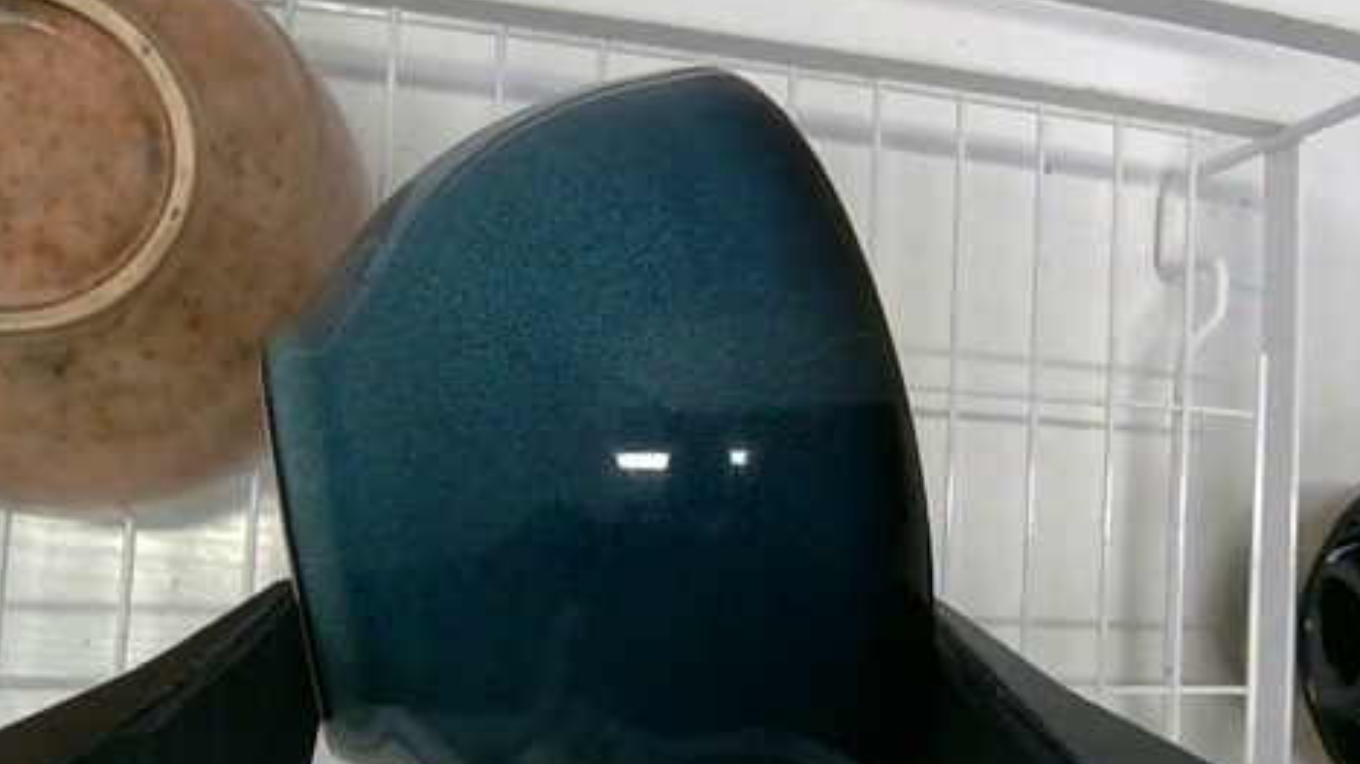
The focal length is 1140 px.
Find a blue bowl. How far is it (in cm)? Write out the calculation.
Position in the image: (614, 448)
Edge pixels: (289, 542), (915, 445)
Apparent size = √((915 − 289)² + (542 − 445)²) = 633 px
Physical size ≈ 6.7 cm
Depth = focal length × physical size ÷ apparent size = 1140 × 6.7 ÷ 633 = 12.1 cm
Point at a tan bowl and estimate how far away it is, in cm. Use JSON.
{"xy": [4, 216], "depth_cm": 20.2}
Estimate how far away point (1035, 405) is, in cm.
37.5
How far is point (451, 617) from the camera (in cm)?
11.7
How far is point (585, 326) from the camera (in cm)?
11.6
